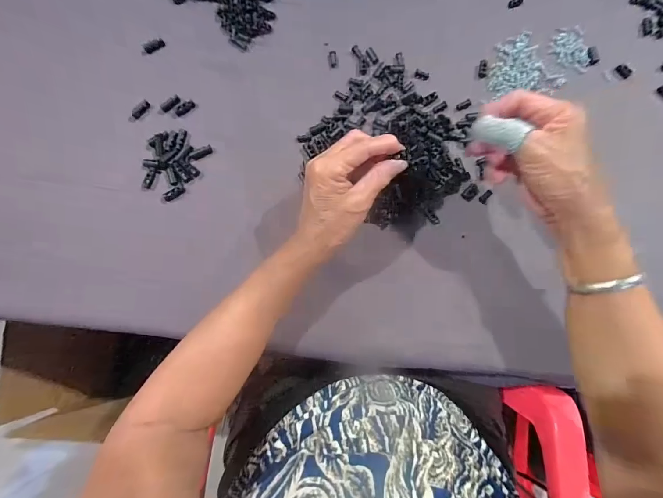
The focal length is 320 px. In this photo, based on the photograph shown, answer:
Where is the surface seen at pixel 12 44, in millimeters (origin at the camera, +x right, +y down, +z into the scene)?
(-305, -195, 311)

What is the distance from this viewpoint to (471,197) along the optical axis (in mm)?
366

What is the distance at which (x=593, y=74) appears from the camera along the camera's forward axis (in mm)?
386

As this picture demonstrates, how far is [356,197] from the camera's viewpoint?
284 mm

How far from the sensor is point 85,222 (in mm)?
342

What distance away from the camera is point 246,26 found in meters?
0.39

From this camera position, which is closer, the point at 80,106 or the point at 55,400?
the point at 80,106

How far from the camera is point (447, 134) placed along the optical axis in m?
0.37

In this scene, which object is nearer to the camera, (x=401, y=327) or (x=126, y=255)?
(x=401, y=327)

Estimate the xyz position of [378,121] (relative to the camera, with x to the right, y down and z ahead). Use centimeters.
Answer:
(5.4, -14.7, 37.6)

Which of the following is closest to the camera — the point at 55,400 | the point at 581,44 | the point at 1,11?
the point at 1,11

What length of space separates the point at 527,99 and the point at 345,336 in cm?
27.6

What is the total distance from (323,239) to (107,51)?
34.9 centimetres

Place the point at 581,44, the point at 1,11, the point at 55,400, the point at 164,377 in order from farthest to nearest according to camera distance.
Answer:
1. the point at 55,400
2. the point at 581,44
3. the point at 1,11
4. the point at 164,377

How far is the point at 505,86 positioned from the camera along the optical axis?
38.1 cm

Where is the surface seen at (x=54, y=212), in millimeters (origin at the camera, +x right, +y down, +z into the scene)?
(-263, -34, 308)

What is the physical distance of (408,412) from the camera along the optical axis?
1.087 feet

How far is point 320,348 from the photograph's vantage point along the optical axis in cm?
35.3

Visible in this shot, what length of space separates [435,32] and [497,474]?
0.49 m

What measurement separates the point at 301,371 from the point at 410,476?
7.60 inches

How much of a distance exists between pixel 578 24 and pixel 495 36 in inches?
3.95

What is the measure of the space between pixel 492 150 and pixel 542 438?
331mm

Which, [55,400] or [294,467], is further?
[55,400]
